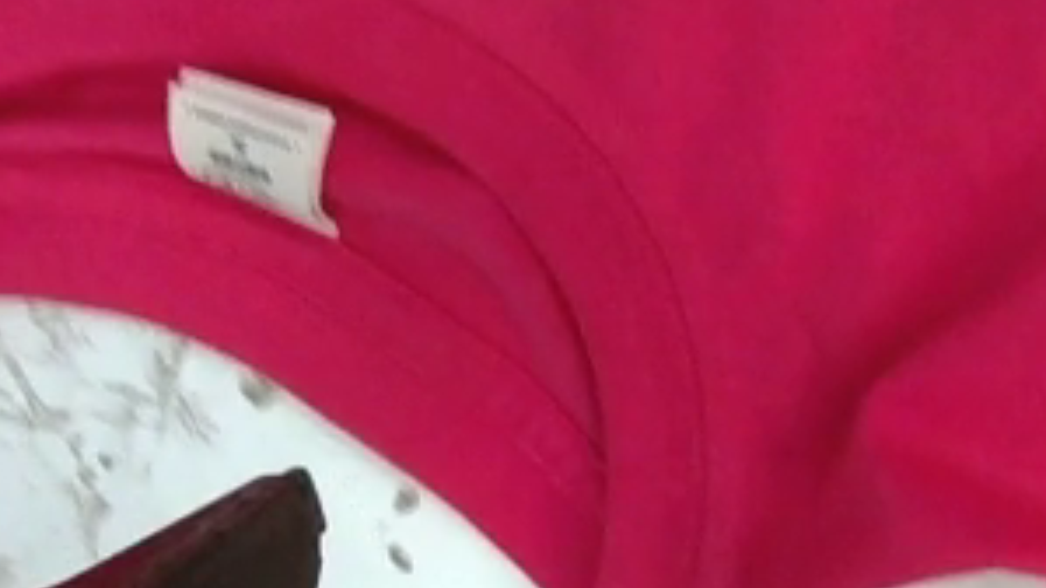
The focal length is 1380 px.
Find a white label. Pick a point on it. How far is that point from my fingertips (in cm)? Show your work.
Where the fingertips would meet: at (704, 499), depth ~ 14.9 cm
White label: at (253, 145), depth ~ 23.3 cm
Forward = object depth - fingertip depth = 23.3 - 14.9 = 8.4 cm
Right of the fingertips ~ -7.8 cm
Down from the fingertips ~ -5.0 cm
Distance = sqrt(forward**2 + right**2 + down**2) = sqrt(8.4**2 + (-7.8)**2 + (-5.0)**2) = 12.5 cm
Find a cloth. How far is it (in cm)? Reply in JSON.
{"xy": [946, 5], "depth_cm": 21.6}
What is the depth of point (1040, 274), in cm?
22.3
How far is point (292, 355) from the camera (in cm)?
24.8
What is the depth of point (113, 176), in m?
0.243
